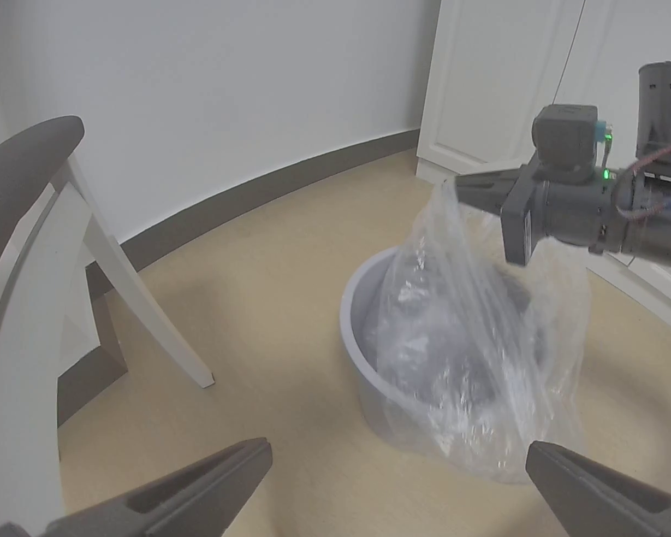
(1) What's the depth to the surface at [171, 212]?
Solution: 72.1 cm or so.
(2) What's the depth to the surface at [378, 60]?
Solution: 88.7 cm or so.
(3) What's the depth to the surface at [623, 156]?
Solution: 46.0 cm or so.
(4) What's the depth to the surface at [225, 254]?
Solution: 74.2 cm or so.
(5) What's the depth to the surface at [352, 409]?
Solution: 42.8 cm or so.
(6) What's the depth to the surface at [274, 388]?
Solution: 46.5 cm or so.
